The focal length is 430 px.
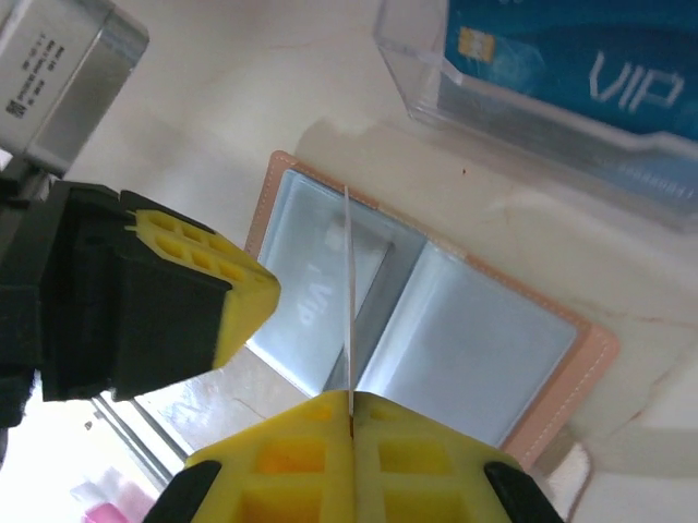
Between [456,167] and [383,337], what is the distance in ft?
0.244

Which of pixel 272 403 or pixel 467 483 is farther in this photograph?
pixel 272 403

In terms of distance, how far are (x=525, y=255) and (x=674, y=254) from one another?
44 millimetres

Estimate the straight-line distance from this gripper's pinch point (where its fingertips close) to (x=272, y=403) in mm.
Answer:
155

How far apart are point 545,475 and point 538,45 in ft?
0.498

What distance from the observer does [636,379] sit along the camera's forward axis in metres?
0.143

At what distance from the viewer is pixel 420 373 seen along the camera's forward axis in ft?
0.562

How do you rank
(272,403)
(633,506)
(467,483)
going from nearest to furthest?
(467,483)
(633,506)
(272,403)

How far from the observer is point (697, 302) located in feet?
0.429

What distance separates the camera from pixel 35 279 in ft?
0.328

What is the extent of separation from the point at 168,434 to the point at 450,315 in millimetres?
235

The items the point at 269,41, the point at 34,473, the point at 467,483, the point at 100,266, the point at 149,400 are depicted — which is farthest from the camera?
the point at 34,473

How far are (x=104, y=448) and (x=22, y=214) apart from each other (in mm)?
290

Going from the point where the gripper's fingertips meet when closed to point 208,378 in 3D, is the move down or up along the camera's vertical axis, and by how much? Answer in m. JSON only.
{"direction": "down", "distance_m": 0.038}

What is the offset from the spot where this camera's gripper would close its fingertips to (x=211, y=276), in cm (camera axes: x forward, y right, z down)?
(5.1, -4.7, -2.9)

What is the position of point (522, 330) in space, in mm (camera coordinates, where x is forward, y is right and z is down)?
(147, 60, 24)

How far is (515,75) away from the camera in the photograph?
12.5 centimetres

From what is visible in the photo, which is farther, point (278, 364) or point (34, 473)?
point (34, 473)

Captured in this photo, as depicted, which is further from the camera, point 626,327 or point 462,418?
point 462,418

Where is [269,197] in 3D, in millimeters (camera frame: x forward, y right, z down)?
(204, -37, -30)

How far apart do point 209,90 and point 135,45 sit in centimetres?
12.5

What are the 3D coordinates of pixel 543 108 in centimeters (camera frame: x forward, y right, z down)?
(12.4, 5.7, -4.5)

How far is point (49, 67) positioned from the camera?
0.098 meters

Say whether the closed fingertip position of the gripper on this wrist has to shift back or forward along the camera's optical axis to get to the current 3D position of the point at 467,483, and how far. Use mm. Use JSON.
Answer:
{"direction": "back", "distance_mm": 36}

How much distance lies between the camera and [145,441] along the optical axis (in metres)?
0.315

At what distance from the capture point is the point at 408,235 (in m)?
0.166

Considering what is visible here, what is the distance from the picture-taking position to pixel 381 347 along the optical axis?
0.592 feet
